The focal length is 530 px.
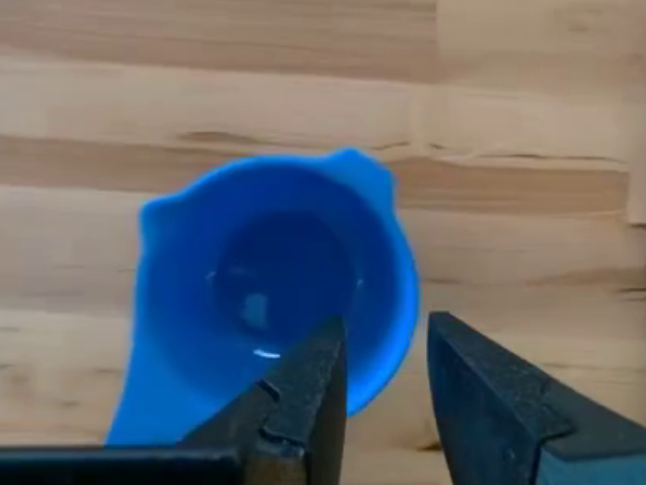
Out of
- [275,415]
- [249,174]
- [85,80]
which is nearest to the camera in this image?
[275,415]

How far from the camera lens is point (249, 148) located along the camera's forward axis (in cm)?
18.9

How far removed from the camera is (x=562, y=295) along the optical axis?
19.3cm

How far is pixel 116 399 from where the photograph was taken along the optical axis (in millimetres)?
193

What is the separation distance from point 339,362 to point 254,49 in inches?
5.47

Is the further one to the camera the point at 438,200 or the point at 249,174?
the point at 438,200

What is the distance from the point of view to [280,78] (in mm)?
187

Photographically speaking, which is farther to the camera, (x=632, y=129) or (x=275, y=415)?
(x=632, y=129)

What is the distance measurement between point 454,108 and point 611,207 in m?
0.069

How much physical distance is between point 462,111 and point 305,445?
0.158m

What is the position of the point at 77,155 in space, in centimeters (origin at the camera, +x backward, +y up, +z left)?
(-18.8, 3.1, 8.6)

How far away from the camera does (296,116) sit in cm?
18.8

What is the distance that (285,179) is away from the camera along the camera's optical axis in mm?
146

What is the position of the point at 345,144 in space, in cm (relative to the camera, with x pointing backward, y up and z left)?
(-18.9, 3.5, -0.8)

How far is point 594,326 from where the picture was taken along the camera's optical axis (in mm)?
194

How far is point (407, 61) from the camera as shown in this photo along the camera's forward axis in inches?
7.37

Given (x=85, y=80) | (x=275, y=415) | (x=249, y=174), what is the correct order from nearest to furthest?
(x=275, y=415)
(x=249, y=174)
(x=85, y=80)

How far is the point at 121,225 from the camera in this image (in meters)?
0.190

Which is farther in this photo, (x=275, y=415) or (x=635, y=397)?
(x=635, y=397)

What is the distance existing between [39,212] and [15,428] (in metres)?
0.079

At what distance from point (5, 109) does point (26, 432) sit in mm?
116

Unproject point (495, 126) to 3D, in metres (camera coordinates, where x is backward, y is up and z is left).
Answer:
(-0.189, 0.042, -0.063)

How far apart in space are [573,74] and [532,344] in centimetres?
10.1
